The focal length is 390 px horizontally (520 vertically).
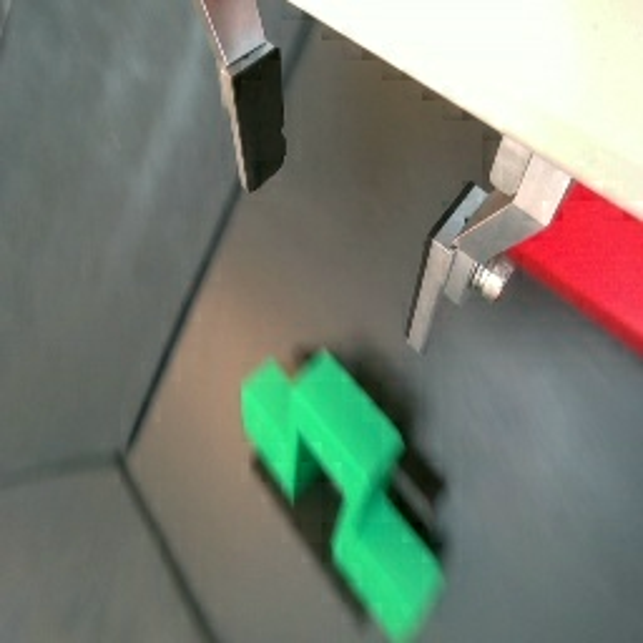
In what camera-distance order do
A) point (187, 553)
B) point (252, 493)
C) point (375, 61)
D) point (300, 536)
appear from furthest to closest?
point (187, 553), point (252, 493), point (375, 61), point (300, 536)

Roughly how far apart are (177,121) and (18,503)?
34.1 centimetres

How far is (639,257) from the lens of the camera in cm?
18.4

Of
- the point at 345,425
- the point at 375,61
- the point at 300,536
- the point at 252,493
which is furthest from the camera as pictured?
the point at 252,493

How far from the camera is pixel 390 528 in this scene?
245 millimetres

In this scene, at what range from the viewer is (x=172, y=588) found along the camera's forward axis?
14.90 inches

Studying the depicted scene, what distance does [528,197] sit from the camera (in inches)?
3.47

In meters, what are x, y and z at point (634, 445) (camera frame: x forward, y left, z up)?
(0.223, -0.184, -0.054)

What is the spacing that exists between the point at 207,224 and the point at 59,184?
0.130 m

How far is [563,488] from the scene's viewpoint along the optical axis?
238 mm

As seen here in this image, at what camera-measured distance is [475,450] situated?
26.3 centimetres

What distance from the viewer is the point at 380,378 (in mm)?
299

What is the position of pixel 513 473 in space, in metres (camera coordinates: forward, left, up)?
(0.252, -0.129, -0.074)

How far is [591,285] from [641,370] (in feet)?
0.224

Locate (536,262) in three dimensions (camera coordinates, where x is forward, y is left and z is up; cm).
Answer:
(20.9, -11.9, 2.4)

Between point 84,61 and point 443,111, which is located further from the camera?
point 84,61

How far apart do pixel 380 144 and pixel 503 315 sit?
5.29 inches

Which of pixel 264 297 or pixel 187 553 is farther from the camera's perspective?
pixel 187 553

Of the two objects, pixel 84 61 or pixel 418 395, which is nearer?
pixel 418 395

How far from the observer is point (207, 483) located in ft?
1.237

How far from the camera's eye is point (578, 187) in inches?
7.78

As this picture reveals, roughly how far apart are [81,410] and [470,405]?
380mm

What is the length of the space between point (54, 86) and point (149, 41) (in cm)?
8.5
